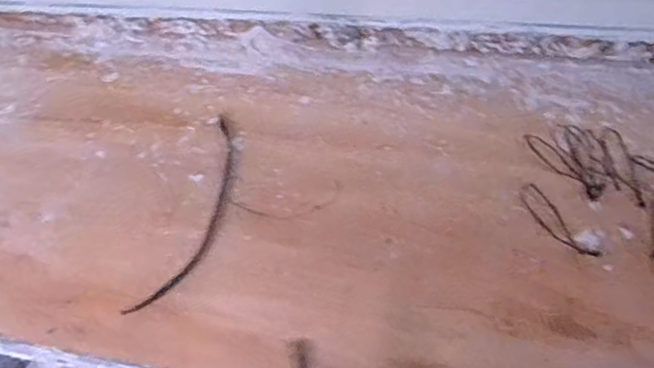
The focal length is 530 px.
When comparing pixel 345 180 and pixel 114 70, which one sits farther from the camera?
pixel 114 70

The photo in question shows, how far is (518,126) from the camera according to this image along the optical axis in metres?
0.656

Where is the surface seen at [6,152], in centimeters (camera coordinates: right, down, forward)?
(-42.5, -4.2, 70.9)

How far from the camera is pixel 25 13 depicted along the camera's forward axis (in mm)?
847

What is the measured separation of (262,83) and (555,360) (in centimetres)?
49.2

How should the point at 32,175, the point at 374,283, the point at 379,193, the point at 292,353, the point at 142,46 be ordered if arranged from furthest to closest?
the point at 142,46
the point at 32,175
the point at 379,193
the point at 374,283
the point at 292,353

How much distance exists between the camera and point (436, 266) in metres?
0.550

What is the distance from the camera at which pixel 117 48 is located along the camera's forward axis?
2.707 feet

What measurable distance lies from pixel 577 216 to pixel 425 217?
6.29 inches

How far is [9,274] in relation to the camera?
586mm

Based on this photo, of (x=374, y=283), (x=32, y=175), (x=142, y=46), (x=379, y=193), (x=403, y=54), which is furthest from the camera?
(x=142, y=46)

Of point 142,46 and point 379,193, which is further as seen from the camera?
point 142,46

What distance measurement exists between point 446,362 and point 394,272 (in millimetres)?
102

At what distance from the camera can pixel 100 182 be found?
659 millimetres

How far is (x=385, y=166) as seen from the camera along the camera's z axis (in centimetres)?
63.2

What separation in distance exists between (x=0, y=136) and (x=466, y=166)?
0.618 meters

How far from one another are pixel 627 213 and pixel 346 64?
1.297ft

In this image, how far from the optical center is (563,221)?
1.864 ft

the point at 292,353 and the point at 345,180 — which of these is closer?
the point at 292,353

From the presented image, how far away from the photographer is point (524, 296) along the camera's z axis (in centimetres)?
51.9

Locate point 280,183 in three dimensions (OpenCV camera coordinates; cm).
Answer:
(-5.5, -0.1, 63.3)

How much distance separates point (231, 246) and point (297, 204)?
0.289ft

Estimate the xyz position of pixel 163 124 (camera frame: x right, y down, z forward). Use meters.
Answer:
(-0.218, -0.079, 0.713)
